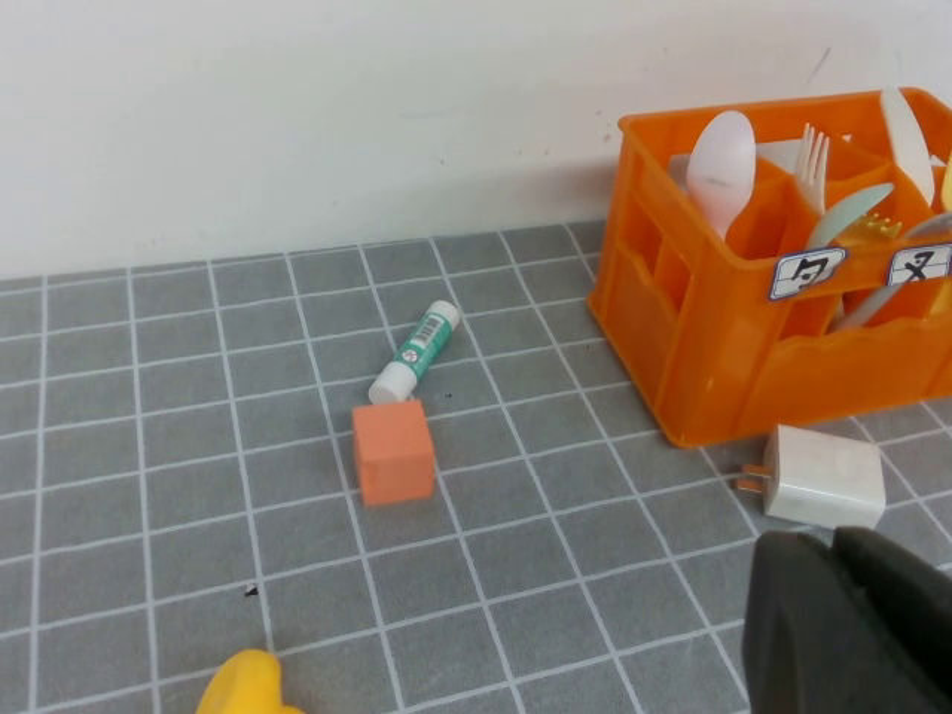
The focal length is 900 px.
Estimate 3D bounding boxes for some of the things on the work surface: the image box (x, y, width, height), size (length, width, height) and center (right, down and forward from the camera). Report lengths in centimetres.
orange cube: [353, 400, 83, 106], [3.8, 3.7, 3.7], [-4.3, 5.2, 46.1] cm

